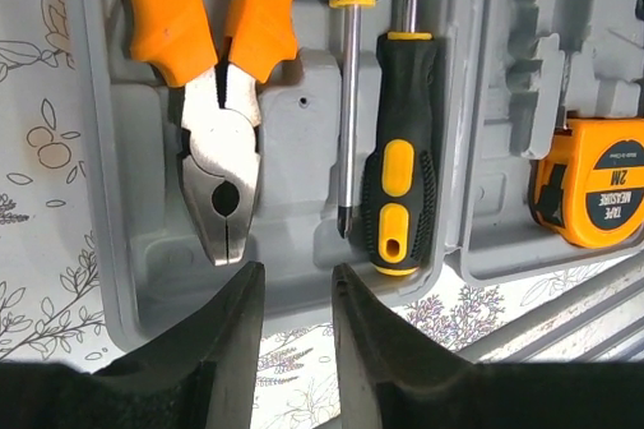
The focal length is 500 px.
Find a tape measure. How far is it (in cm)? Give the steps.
Position in the image: (598, 176)
Edge pixels: (596, 119), (596, 247)
Apparent span = 247 - 119 = 128 px
Actual span ≈ 5.7 cm
Distance from the camera = focal length · actual span / apparent span = 500 · 5.7 / 128 = 22.3 cm
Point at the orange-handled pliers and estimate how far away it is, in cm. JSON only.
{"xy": [172, 40], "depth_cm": 12.7}
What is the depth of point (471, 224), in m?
0.191
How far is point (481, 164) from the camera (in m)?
0.203
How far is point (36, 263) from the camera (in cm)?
15.3
